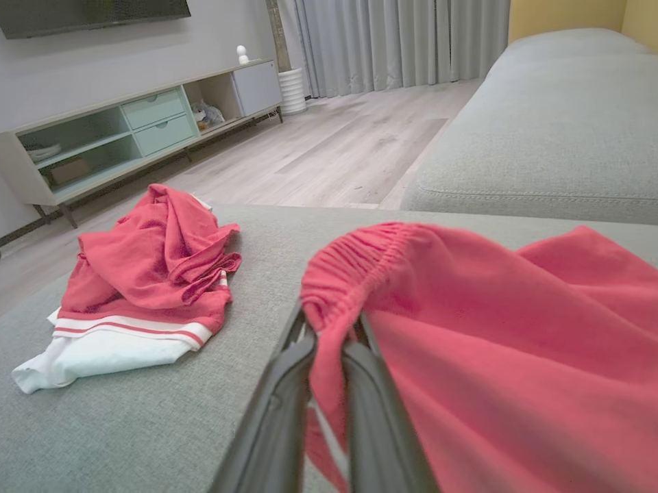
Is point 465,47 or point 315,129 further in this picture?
point 465,47

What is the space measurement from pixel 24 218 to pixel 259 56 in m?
2.341

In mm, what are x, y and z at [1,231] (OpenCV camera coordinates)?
(-1729, -82, 1717)

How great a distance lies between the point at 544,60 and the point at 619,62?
0.785 feet

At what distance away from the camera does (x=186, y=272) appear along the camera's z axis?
28.7 cm

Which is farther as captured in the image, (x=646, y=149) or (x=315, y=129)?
(x=315, y=129)

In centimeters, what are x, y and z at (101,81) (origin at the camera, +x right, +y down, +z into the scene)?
(-138.1, -100.3, 208.2)

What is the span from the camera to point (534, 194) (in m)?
0.454

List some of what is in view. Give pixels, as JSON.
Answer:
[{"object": "gathered waistband", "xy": [358, 253]}]

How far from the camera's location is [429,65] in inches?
129.58

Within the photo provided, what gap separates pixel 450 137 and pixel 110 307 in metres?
0.620

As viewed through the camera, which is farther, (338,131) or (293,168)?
(338,131)

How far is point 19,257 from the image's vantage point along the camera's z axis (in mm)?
1564

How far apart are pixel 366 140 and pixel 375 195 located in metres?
0.817

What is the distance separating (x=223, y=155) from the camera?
243.5cm

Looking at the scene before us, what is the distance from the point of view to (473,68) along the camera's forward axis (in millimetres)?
3148

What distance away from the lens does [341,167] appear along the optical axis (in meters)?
1.737

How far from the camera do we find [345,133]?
2313 millimetres
